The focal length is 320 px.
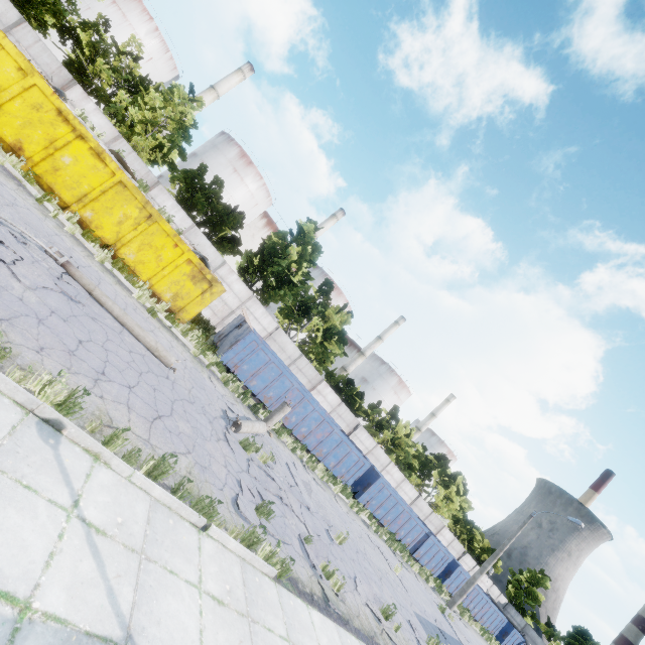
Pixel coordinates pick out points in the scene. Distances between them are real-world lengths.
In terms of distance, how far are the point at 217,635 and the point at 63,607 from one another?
2040mm

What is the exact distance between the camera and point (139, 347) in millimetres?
8695

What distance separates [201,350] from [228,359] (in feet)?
8.74

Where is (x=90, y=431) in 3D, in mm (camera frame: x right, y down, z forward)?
(-3365, 1584, 4672)

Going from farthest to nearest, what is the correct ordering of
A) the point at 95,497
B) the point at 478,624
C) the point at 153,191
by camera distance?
the point at 478,624 → the point at 153,191 → the point at 95,497

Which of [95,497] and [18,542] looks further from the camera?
[95,497]

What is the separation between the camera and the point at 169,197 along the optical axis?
1941 centimetres

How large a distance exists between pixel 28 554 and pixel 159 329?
948 centimetres

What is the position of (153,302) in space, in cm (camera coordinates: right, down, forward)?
(-717, -83, 1370)

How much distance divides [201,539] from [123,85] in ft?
96.3

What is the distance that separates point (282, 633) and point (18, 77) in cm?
1728

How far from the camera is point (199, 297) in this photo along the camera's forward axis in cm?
1432

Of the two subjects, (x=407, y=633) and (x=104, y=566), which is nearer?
(x=104, y=566)

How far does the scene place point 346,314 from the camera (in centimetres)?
2912

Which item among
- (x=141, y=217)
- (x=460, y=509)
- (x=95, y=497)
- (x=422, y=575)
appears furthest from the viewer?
(x=460, y=509)

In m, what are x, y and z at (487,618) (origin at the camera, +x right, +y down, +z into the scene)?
(14.88, 26.71, 29.12)

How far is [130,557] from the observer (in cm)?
374

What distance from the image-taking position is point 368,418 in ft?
115

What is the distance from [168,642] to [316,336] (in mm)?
24024

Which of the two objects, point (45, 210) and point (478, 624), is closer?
point (45, 210)

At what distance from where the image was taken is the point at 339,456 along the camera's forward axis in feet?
63.5

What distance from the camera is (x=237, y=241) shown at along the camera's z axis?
27.0 m

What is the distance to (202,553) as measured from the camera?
4824 millimetres
